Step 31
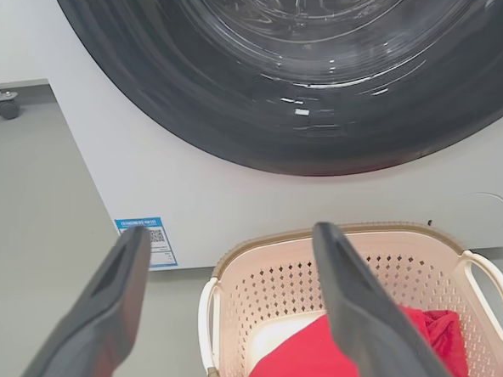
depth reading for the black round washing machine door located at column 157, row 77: 36.5 centimeters.
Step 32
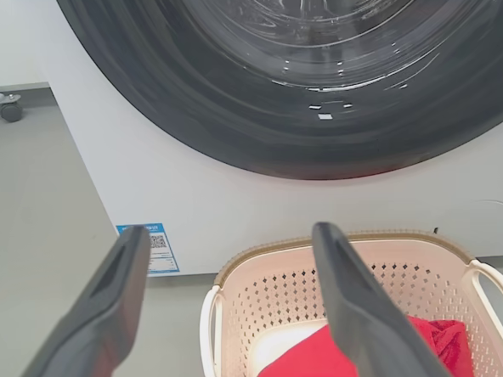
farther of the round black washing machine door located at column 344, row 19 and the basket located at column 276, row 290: The basket.
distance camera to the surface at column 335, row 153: 39.4 centimeters.
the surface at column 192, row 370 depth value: 50.9 centimeters.
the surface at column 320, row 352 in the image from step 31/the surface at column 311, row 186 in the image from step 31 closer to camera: The surface at column 320, row 352 in the image from step 31.
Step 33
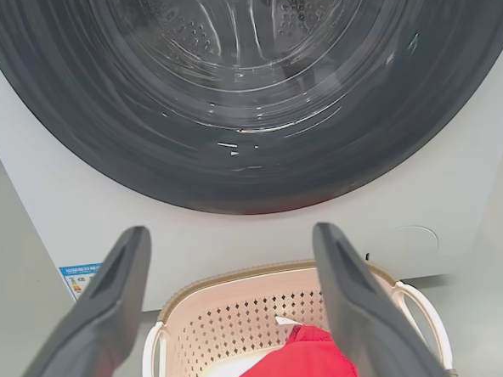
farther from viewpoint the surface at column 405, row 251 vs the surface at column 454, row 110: The surface at column 405, row 251.
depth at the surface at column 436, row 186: 50.5 centimeters.
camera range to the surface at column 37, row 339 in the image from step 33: 58.5 centimeters.
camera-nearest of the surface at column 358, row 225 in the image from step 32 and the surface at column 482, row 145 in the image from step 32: The surface at column 482, row 145 in the image from step 32.
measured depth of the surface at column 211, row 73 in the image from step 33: 42.6 centimeters.
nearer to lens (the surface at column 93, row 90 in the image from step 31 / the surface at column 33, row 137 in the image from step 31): The surface at column 93, row 90 in the image from step 31.
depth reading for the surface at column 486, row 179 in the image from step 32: 47.4 centimeters.
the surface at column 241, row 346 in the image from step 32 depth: 47.5 centimeters.
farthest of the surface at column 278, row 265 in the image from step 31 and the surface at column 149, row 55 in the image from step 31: The surface at column 278, row 265 in the image from step 31.
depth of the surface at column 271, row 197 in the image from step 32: 49.2 centimeters.
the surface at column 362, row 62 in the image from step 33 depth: 41.5 centimeters.
